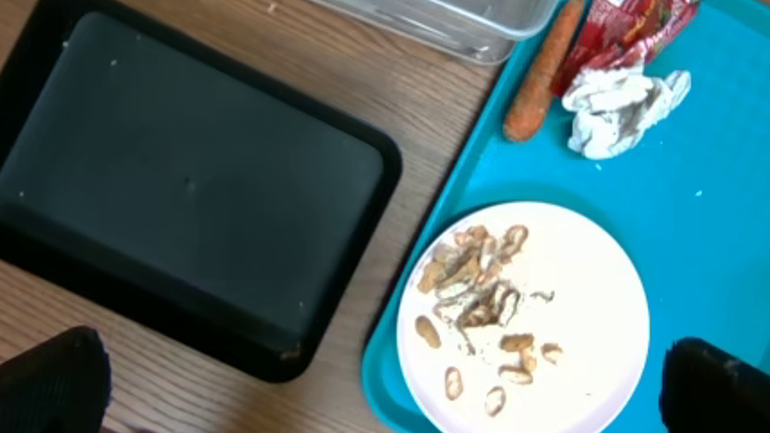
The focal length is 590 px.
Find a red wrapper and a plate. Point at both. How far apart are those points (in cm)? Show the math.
Red wrapper: pixel (643, 9), depth ~ 43.8 cm
Plate: pixel (571, 263), depth ~ 43.3 cm
Difference across the image ~ 19.8 cm
Depth difference = 43.8 - 43.3 = 0.5 cm
Total distance = sqrt(difference across the image**2 + depth difference**2) = sqrt(19.8**2 + 0.5**2) = 19.8 cm
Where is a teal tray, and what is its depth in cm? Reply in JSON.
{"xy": [731, 203], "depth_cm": 45.5}
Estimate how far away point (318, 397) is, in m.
0.43
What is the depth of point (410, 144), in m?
0.44
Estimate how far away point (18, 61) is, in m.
0.39
